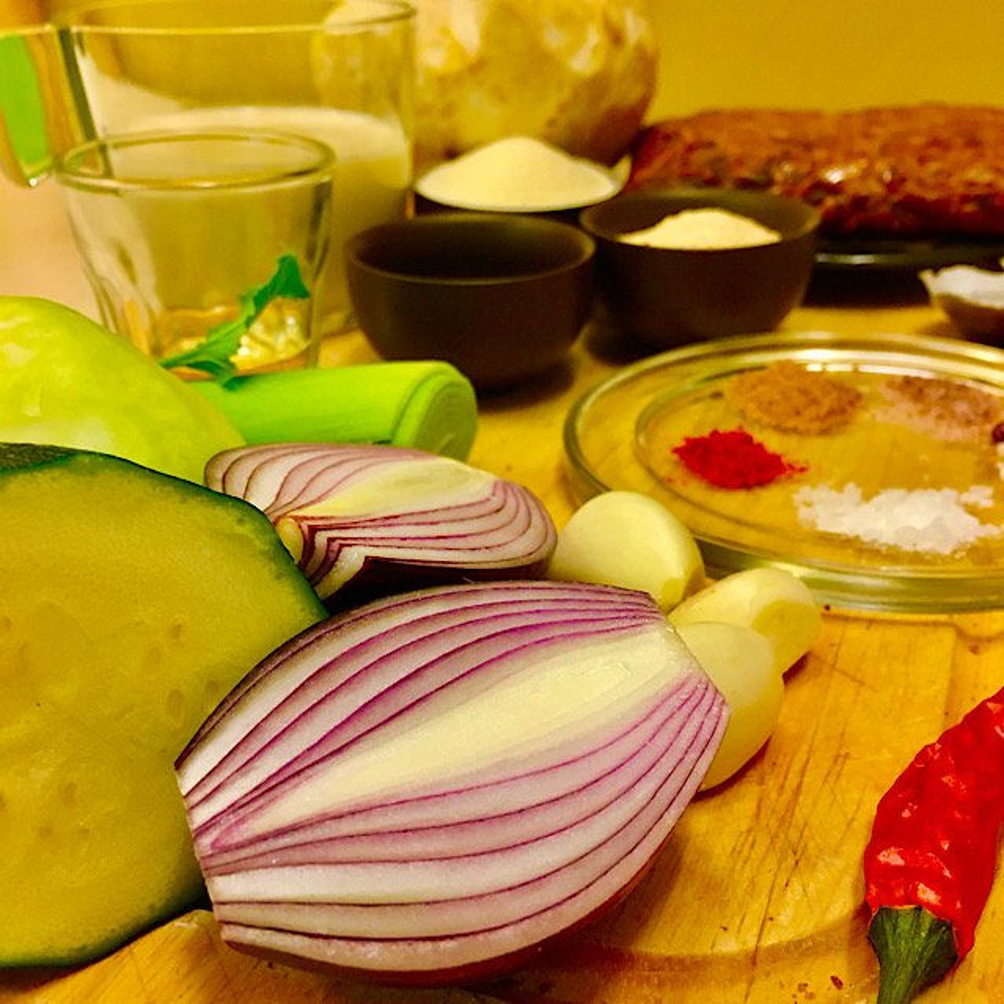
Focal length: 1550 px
From where this photo was taken, how far away is the ground brown spice at (794, 398)? No need to be exact. Spell it out.
thirty-three centimetres

how far away is the ground brown spice at (794, 398) from the peeled garlic clove at (629, 549)
No need to be exact. Spell it out.
eight centimetres

Please tell me whether the peeled garlic clove at (629, 549) or the coarse salt pile at (517, 178) is farther from the camera.
the coarse salt pile

